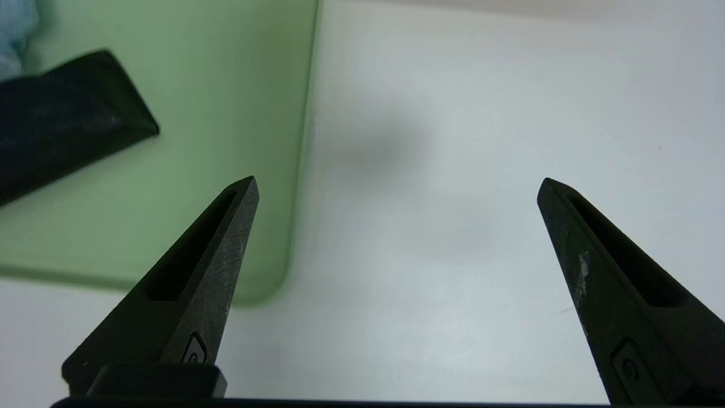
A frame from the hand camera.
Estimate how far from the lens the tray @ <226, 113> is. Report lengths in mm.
263 millimetres
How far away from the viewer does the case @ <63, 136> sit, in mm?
224 millimetres
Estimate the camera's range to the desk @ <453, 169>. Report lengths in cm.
26.4 centimetres
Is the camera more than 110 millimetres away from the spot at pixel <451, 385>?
Yes
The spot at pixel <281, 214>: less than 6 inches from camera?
No
